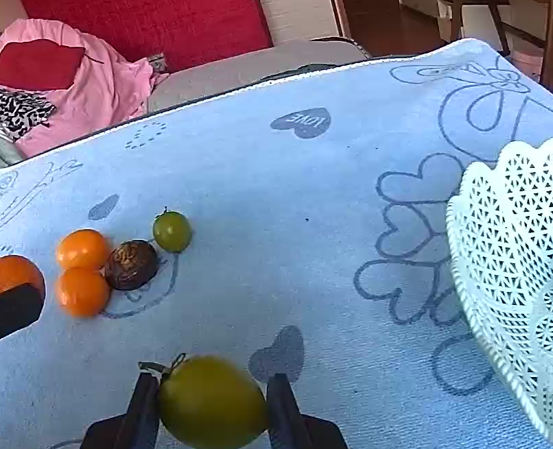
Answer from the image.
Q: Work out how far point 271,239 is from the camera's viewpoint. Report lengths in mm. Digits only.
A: 297
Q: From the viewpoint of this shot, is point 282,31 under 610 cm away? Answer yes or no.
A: Yes.
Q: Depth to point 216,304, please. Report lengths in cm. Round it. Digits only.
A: 26
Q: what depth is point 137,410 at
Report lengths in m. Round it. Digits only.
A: 0.09
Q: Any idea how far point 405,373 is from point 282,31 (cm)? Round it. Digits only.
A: 342
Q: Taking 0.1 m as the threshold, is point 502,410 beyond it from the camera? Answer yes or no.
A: Yes.
